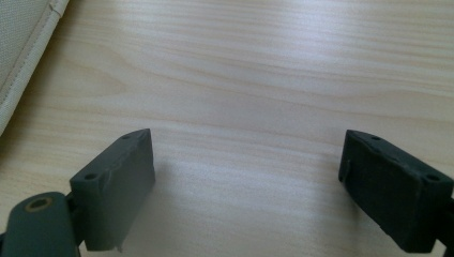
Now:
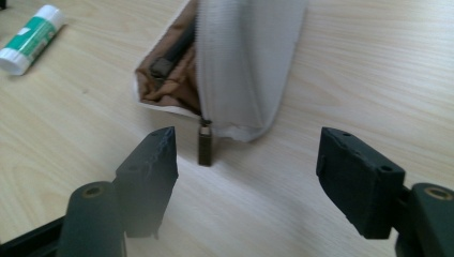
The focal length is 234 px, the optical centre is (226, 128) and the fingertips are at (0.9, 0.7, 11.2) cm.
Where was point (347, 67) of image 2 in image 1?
[142, 37]
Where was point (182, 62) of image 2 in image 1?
out of view
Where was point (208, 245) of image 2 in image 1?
out of view
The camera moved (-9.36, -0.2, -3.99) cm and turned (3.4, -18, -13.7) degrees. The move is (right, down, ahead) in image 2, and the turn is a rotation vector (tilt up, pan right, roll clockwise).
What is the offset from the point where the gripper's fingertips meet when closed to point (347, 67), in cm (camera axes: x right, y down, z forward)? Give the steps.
In image 1: (142, 37)
Lens distortion: small
Without the rotation = (142, 37) rotated by (-3.4, 18, 13.7) degrees = (239, 49)
Shift in x = 239 - 347 = -108 px
Pixels from centre = 239 - 226 = 13 px
Depth = (focal length * move right - pixels from centre * move ahead) / shift = (234 * (-9.36) - 13 * (-3.99)) / (-108) = (-2190.24 - (-51.87)) / (-108) = -2138.37 / (-108) = 19.8 cm
Right of the camera = (x - centre x) * depth / focal length = (347 - 226) * 19.8 / 234 = 10.2 cm
Down from the camera = (y - centre y) * depth / focal length = (67 - 128) * 19.8 / 234 = -5.2 cm
Offset = (right, down, depth) - fingertips = (10.2, -5.2, 19.8) - (0.9, 0.7, 11.2) = (9.3, -5.9, 8.6) cm
Between the fingers? no
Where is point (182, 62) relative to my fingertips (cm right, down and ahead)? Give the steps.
In image 1: out of view, so can't triangulate
Depth ≈ 16.5 cm
Right of the camera = (x - centre x) * depth / focal length = (182 - 226) * 16.5 / 234 = -3.1 cm
Down from the camera = (y - centre y) * depth / focal length = (62 - 128) * 16.5 / 234 = -4.7 cm
Offset = (right, down, depth) - fingertips = (-3.1, -4.7, 16.5) - (0.9, 0.7, 11.2) = (-4.0, -5.4, 5.3) cm
Between the fingers? no
